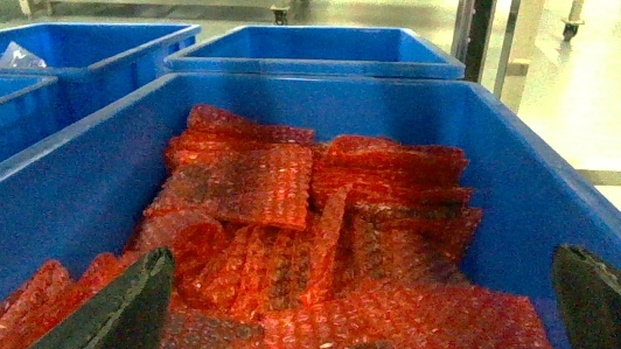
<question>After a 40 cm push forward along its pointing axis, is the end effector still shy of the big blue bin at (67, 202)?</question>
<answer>nope</answer>
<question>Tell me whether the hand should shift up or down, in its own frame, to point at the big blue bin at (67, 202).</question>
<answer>down</answer>
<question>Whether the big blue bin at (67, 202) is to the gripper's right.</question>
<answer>nope</answer>
